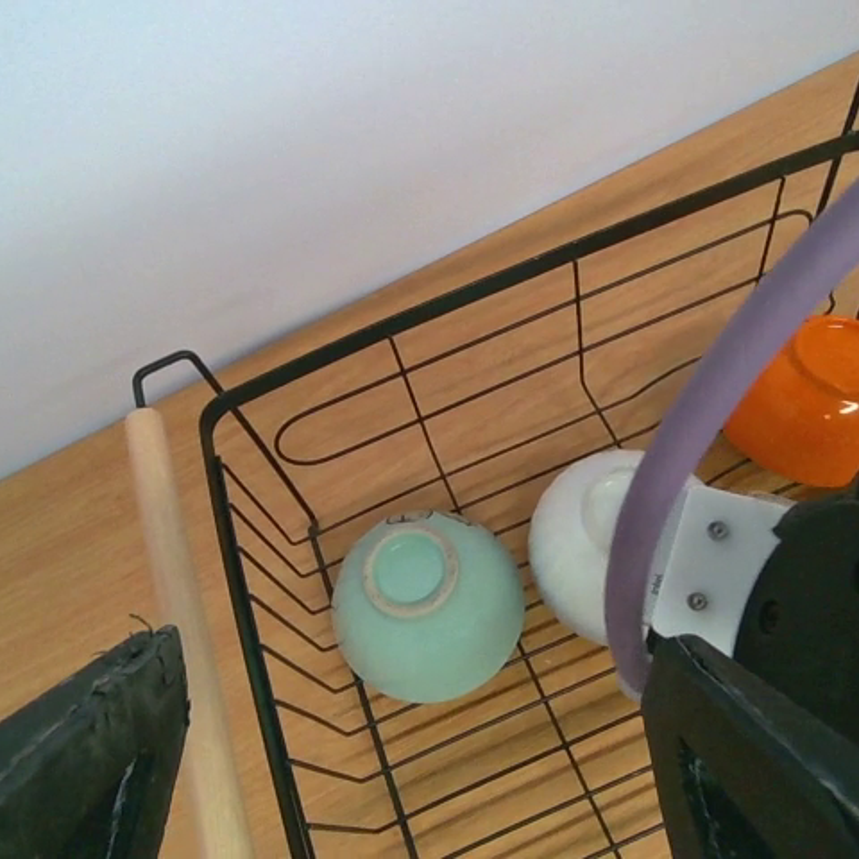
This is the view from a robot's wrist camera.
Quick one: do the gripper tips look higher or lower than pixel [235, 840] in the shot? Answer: higher
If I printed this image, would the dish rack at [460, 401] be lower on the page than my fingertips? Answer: no
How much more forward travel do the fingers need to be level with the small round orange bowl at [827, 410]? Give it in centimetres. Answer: 29.4 cm
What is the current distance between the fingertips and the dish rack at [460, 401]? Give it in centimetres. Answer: 43.2 cm
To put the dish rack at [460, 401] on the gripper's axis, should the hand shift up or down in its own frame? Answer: down
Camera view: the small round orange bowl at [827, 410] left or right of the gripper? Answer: right
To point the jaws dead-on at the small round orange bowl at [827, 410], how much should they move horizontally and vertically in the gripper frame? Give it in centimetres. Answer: right: 23.4 cm, down: 9.5 cm
